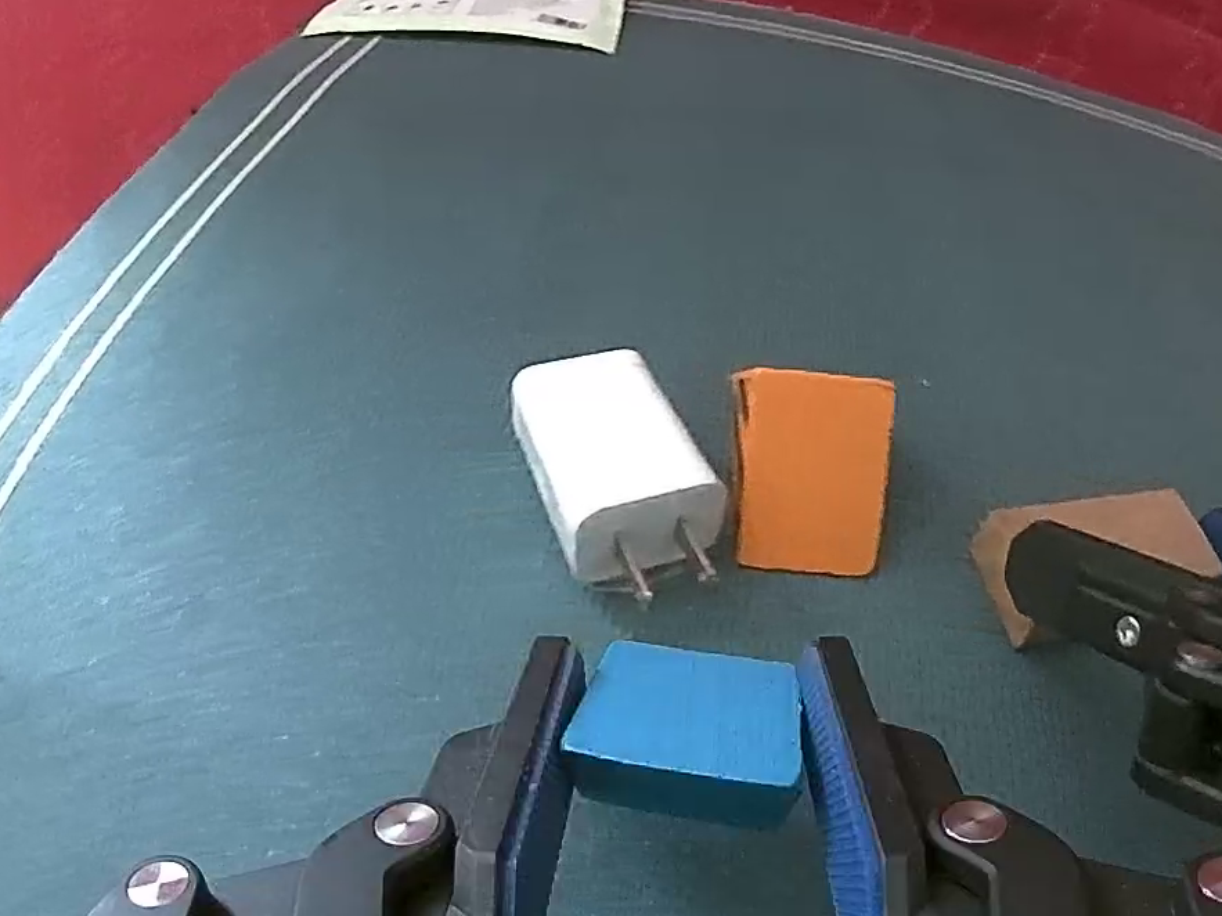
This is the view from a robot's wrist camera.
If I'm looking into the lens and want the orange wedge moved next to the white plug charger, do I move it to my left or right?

right

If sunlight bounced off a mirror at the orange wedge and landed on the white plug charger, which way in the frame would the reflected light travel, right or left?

left

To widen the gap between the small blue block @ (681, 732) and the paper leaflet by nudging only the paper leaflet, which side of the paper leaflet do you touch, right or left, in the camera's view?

right

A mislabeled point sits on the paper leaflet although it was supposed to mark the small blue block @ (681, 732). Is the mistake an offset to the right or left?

left

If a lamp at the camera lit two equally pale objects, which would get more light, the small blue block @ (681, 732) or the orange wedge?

the small blue block

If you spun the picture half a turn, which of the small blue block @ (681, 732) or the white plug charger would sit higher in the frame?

the small blue block

